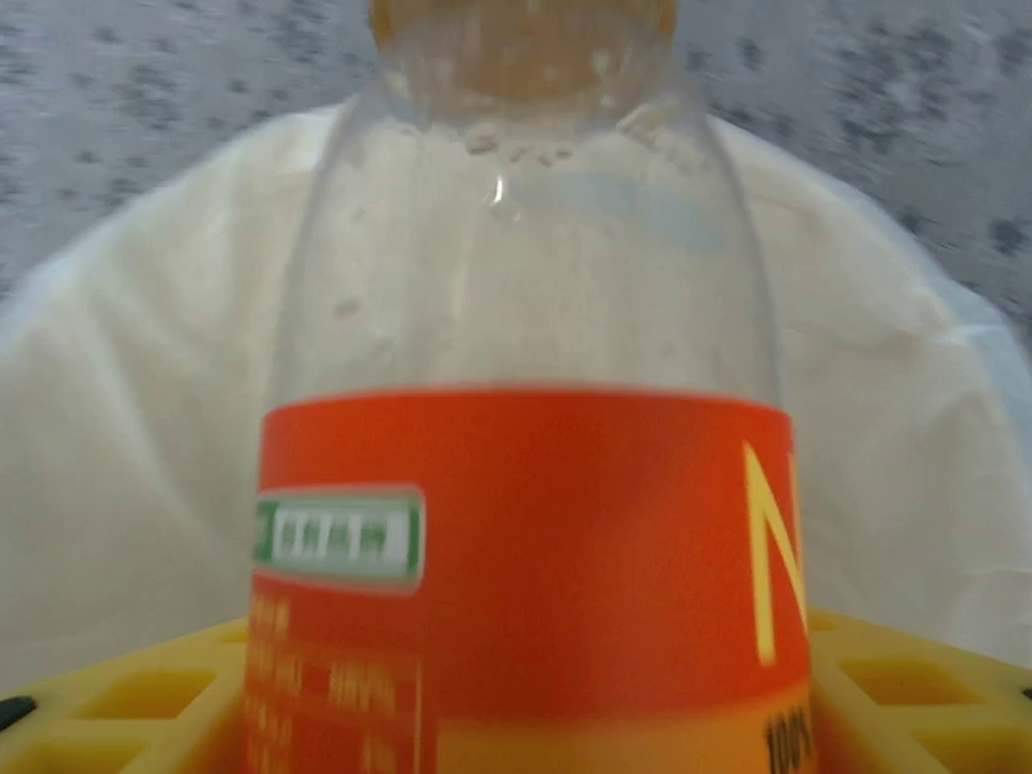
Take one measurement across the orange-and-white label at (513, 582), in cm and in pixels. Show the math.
Actual size ≈ 5.3 cm
Edge pixels: (253, 582), (802, 582)
Apparent size = 802 - 253 = 549 px
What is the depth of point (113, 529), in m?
0.199
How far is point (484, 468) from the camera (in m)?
0.051
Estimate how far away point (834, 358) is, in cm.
18.9
